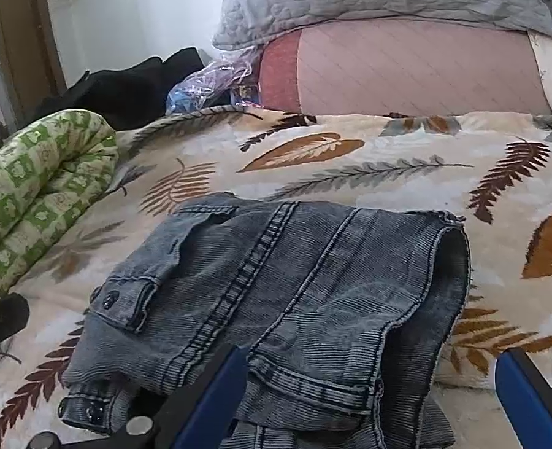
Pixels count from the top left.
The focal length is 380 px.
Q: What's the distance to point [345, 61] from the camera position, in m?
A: It's roughly 0.596 m from the lens.
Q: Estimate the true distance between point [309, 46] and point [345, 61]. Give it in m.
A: 0.077 m
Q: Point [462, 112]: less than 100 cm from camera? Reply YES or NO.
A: YES
